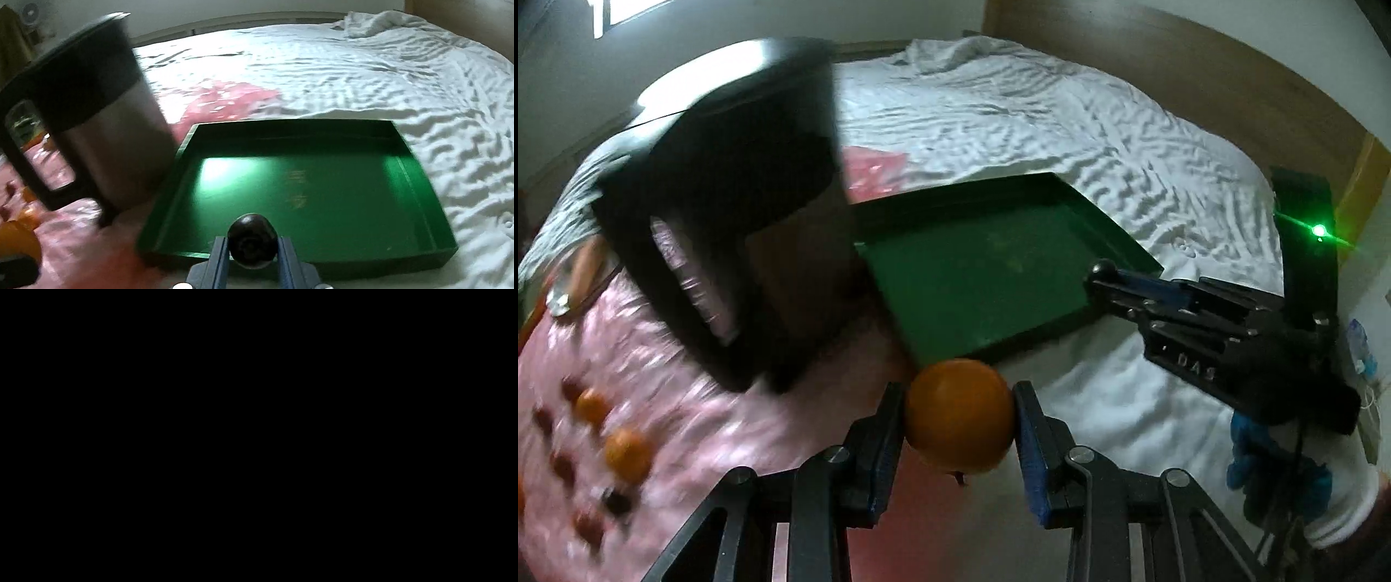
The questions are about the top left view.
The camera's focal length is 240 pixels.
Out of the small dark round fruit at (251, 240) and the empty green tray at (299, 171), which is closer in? Going with the small dark round fruit.
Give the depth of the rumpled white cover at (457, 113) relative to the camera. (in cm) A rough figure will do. 34 cm from the camera.
